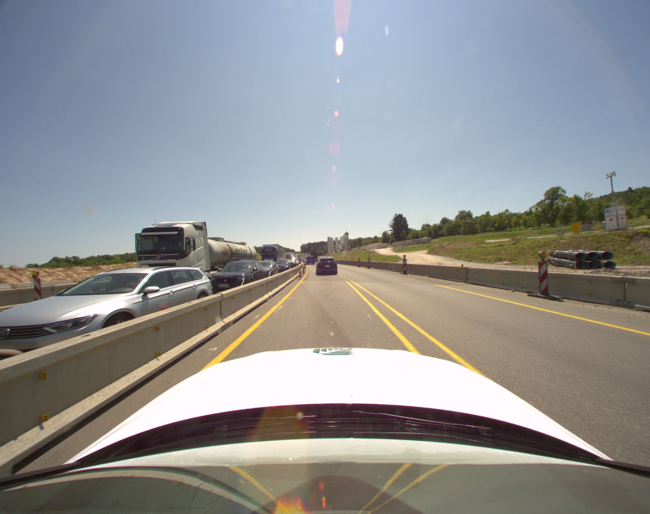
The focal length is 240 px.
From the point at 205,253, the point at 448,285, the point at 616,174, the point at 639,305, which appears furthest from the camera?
the point at 616,174

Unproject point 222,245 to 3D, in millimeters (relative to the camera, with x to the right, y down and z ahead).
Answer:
(-7816, -693, 17669)

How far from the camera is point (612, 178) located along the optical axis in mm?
27246

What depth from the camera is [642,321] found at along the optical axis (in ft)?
16.3

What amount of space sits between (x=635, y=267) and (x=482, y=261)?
15351mm

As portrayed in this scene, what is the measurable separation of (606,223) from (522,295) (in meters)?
31.8

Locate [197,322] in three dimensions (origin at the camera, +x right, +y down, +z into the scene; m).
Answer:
(-2.46, 1.23, 4.52)

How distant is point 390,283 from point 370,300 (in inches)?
207

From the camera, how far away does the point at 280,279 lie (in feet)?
41.3

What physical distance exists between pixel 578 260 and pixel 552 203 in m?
79.9

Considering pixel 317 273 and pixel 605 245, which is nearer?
pixel 317 273

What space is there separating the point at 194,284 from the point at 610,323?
973 centimetres

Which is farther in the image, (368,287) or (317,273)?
(317,273)

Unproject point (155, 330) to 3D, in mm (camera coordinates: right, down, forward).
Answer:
(-2356, 997, 3291)

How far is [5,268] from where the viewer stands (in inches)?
1787

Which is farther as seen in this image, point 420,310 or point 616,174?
point 616,174

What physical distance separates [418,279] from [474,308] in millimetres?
7769

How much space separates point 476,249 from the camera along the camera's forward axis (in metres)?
38.7

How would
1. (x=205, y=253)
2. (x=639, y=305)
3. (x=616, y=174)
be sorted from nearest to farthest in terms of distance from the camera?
(x=639, y=305) → (x=205, y=253) → (x=616, y=174)

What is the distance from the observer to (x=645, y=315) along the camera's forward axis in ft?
17.7

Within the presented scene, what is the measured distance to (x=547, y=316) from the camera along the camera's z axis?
5661 millimetres

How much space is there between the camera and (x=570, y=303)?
6919mm

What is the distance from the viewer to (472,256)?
36874 millimetres
